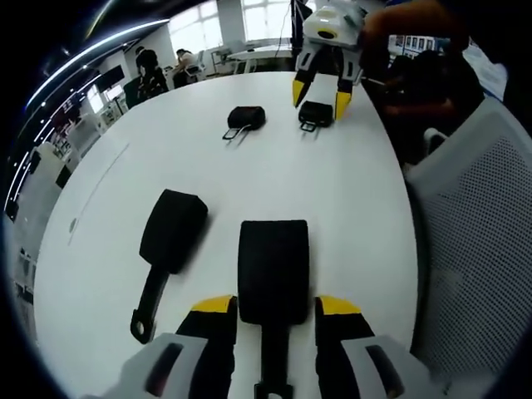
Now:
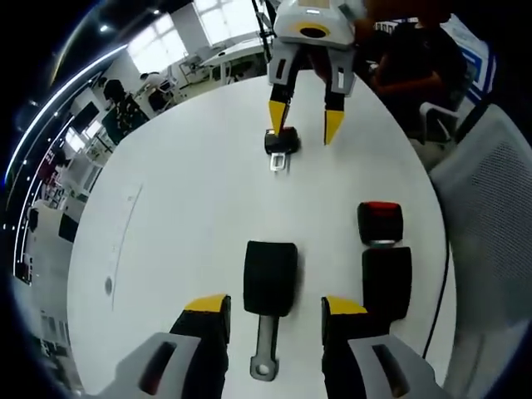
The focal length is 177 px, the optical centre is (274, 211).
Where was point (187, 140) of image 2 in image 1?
[178, 111]
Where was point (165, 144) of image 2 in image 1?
[160, 113]
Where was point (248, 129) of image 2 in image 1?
[228, 108]
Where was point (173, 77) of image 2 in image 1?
[202, 63]
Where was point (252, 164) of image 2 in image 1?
[214, 134]
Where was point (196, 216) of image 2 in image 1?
[151, 170]
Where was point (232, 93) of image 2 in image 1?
[235, 80]
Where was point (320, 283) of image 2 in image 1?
[221, 253]
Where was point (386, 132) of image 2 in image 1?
[365, 129]
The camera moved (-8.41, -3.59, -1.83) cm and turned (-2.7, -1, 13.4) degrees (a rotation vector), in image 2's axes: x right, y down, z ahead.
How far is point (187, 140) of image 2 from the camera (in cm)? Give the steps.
In image 1: (178, 111)
Lens distortion: too large to triangulate
Depth by eye ~ 35.4 cm
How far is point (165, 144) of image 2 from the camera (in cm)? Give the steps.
In image 1: (160, 113)
Lens distortion: too large to triangulate
Depth by eye ~ 38.3 cm
